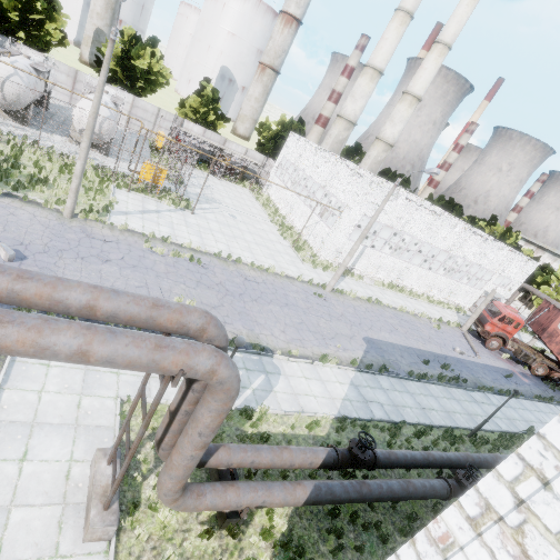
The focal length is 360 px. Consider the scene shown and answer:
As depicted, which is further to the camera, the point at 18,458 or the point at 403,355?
the point at 403,355

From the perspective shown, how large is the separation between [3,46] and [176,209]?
2697 cm

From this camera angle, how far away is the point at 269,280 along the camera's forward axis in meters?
23.1

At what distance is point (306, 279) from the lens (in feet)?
85.5

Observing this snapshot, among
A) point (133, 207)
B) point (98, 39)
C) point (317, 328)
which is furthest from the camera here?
point (98, 39)

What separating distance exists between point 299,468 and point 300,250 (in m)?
22.8

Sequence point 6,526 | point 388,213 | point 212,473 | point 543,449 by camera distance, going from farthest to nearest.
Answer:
point 388,213
point 212,473
point 6,526
point 543,449

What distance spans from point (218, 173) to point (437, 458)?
36163 millimetres

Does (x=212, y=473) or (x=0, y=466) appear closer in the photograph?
(x=0, y=466)

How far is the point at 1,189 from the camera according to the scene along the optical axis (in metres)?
16.0

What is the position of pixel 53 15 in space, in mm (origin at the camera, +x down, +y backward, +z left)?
(-25899, -32766, 22108)

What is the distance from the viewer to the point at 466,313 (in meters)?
41.2

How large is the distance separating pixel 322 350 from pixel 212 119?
35.2 meters

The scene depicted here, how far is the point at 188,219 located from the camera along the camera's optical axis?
25.3m

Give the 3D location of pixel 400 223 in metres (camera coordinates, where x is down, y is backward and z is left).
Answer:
(-5.00, -32.56, -10.59)

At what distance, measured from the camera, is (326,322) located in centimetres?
2185

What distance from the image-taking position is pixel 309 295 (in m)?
24.3

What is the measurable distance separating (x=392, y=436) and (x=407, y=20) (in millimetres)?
45672

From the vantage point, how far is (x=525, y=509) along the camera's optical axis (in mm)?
3112

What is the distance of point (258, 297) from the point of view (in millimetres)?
20348

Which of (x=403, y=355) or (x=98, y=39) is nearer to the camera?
(x=403, y=355)

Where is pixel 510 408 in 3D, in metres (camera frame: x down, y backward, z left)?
(8.29, -24.42, -14.80)

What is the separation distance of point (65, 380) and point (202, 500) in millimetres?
5362
